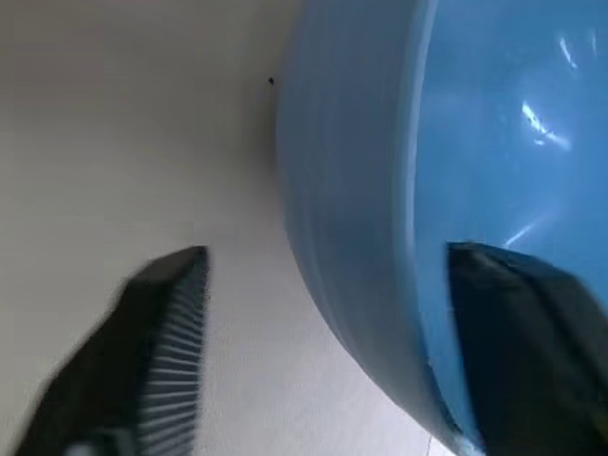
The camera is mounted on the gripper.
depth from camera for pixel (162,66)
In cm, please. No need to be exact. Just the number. 11
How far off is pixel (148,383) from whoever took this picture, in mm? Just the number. 65
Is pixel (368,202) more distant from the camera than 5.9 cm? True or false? true
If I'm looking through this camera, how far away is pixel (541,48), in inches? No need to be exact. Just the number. 7
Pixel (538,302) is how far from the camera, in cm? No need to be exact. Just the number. 7
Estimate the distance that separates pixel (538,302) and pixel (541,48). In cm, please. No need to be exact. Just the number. 12
